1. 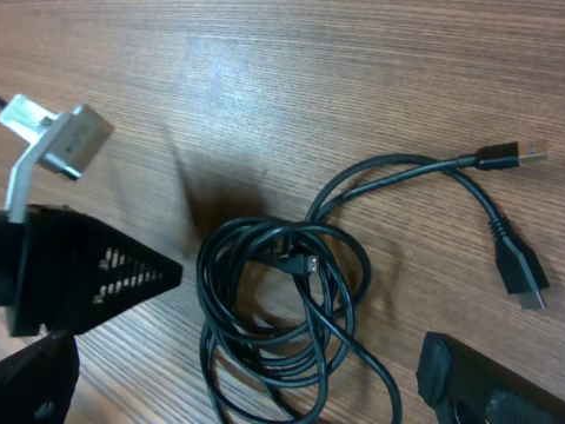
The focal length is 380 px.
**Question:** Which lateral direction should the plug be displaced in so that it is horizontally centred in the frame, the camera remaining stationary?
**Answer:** left

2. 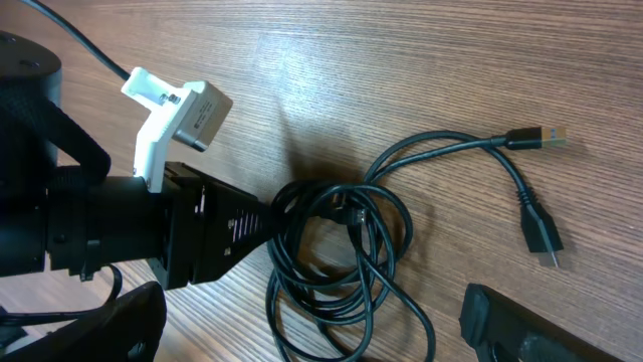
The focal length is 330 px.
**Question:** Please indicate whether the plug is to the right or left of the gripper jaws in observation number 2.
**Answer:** right

